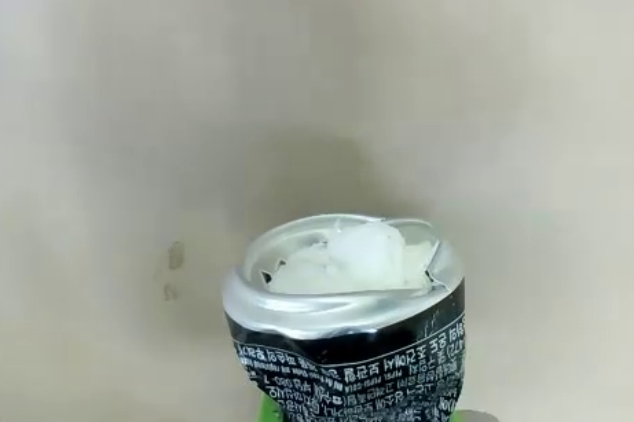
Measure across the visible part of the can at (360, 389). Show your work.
True span ≈ 4.8 cm
Edge pixels: (260, 389), (460, 389)
Span in pixels = 460 - 260 = 200 px
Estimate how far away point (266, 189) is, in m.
0.160
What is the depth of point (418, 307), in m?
0.106
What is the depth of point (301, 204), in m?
0.163
